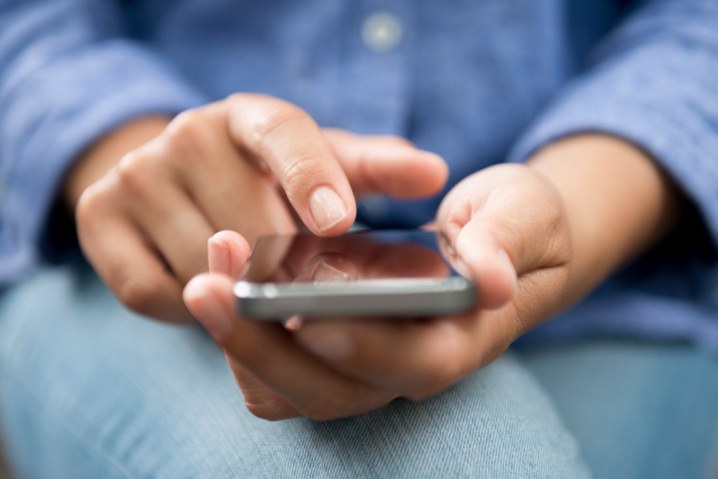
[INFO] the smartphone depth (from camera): 250 mm
